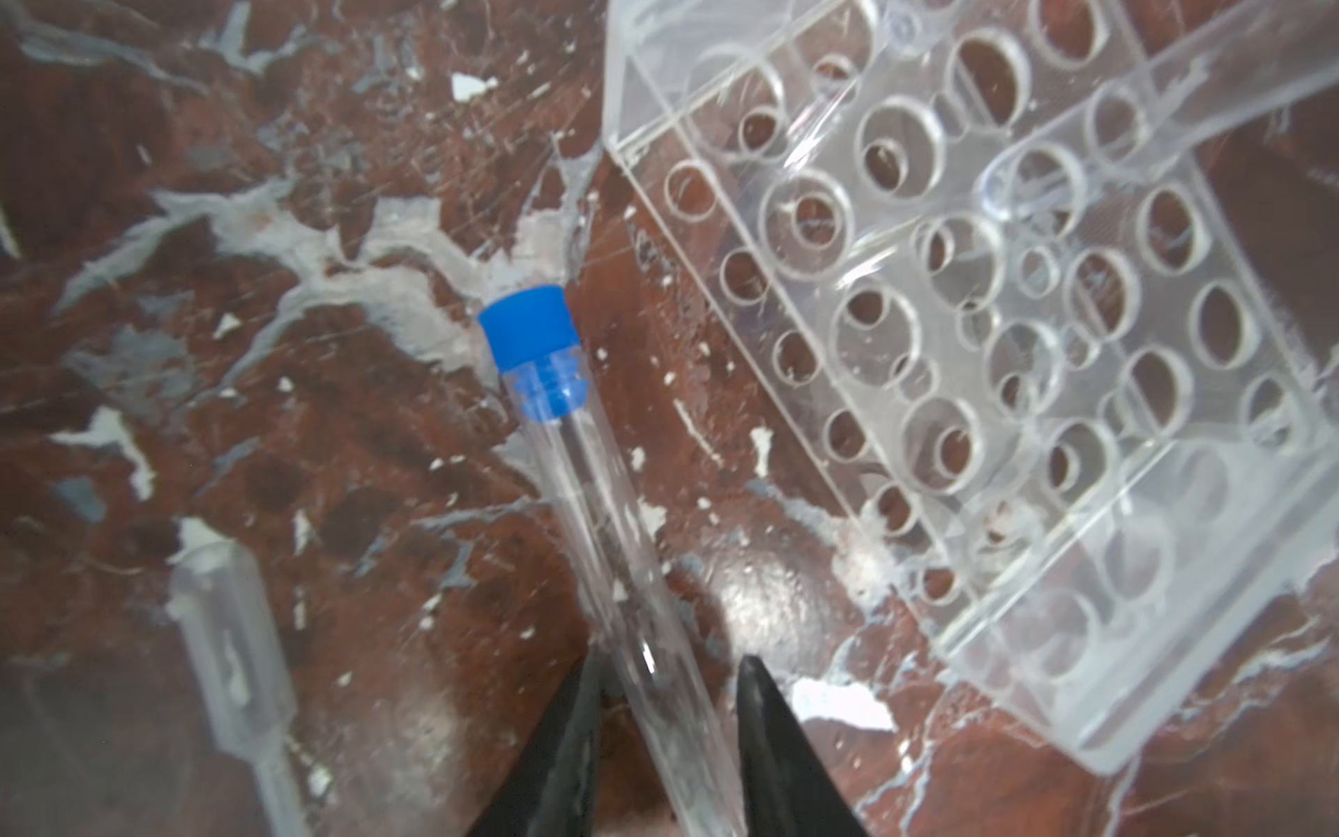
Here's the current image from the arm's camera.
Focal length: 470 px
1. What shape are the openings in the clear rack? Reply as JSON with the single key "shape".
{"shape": "round"}
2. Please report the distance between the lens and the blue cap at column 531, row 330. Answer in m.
0.085 meters
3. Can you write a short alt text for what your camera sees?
A capped clear tube lies between two dark gripper fingers on a marbled reddish-brown surface, near a clear rack and a plastic dropper.
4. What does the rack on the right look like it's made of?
It seems to be made of clear plastic, possibly acrylic.
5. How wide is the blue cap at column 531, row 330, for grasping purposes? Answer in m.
0.016 meters
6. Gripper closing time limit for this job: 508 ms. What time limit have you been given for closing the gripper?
508 ms
